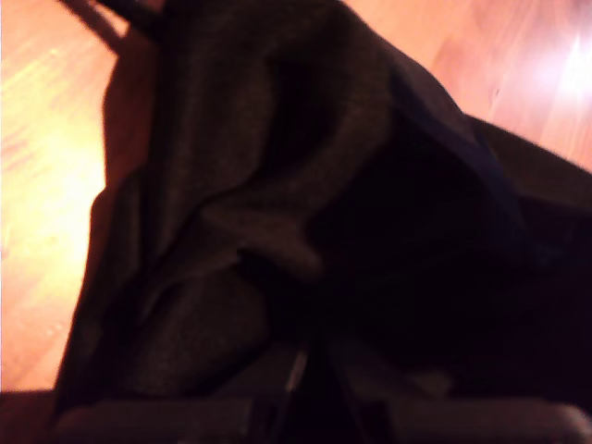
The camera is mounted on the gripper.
Is the camera closer to pixel column 419, row 199 than to pixel column 144, row 85?
Answer:
no
